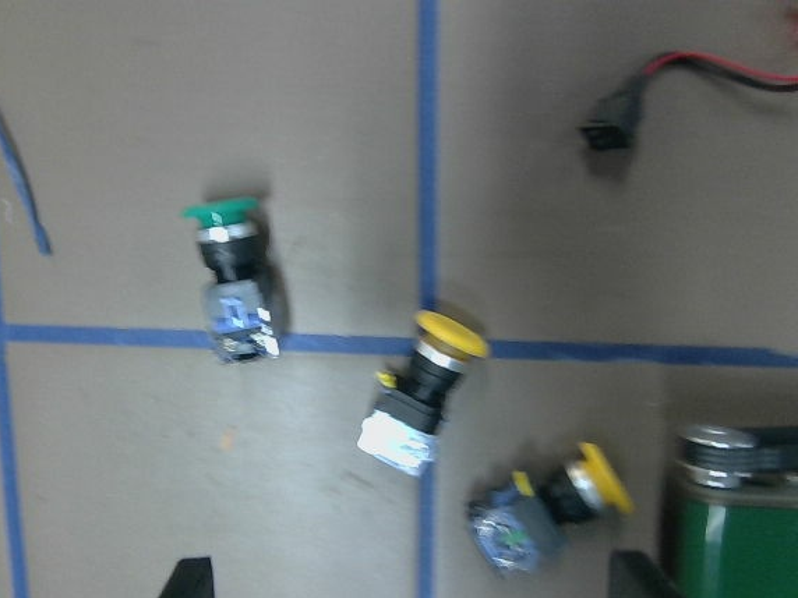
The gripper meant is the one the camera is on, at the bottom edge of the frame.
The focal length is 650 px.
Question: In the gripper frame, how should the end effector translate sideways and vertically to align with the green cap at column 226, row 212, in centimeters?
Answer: Left: 7.5 cm; up: 9.9 cm.

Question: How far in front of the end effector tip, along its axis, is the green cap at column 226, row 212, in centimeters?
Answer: 15.9 cm.

